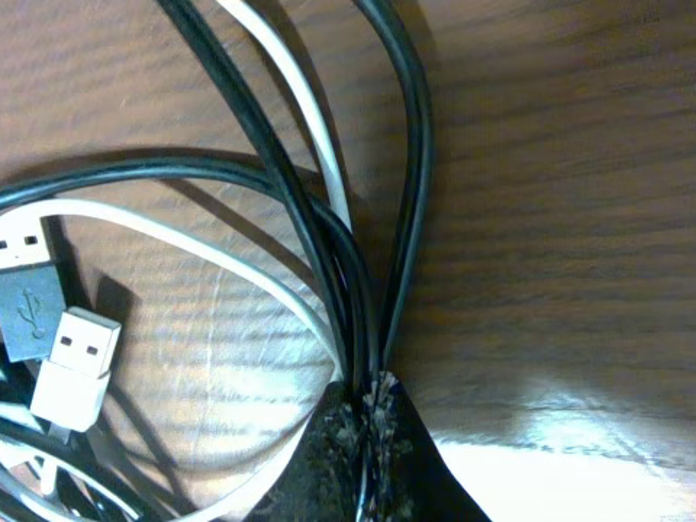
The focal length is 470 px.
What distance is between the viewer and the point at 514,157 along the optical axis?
0.262 ft

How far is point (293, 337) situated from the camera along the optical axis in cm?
9.9

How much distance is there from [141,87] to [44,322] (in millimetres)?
58

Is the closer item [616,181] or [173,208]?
[616,181]

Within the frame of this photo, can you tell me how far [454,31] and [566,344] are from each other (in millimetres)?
58

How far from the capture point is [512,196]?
8.1cm

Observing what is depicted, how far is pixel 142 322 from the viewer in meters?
0.11

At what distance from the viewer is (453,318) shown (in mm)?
89

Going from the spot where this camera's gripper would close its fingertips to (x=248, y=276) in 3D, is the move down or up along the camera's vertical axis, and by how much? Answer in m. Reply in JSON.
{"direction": "up", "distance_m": 0.031}

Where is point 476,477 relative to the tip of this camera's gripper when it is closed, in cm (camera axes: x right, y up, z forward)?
(2.5, -1.0, 0.0)

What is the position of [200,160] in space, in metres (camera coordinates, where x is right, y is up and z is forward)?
(-0.029, 0.020, 0.094)

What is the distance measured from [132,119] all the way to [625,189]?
95 millimetres

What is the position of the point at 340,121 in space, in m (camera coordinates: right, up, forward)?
(-0.001, 0.026, 0.087)

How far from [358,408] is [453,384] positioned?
21 millimetres

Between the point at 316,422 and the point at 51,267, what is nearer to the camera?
the point at 316,422

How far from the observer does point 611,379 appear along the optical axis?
0.274 feet

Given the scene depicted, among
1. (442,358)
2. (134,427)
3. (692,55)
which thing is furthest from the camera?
(134,427)

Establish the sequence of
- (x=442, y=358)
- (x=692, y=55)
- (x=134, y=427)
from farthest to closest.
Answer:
1. (x=134, y=427)
2. (x=442, y=358)
3. (x=692, y=55)

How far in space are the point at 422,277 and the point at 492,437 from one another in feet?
0.11

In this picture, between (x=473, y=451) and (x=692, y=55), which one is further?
(x=473, y=451)

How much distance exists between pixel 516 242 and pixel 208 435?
0.08m

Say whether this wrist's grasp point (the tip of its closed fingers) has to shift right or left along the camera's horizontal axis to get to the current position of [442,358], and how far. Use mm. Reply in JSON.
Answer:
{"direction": "right", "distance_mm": 18}

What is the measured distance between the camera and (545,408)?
8.8cm

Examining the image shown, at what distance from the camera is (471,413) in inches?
3.64

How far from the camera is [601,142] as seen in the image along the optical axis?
0.249ft

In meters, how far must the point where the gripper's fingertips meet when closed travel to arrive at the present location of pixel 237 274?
0.04

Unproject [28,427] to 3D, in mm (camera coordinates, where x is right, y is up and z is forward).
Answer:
(-77, -40, 114)
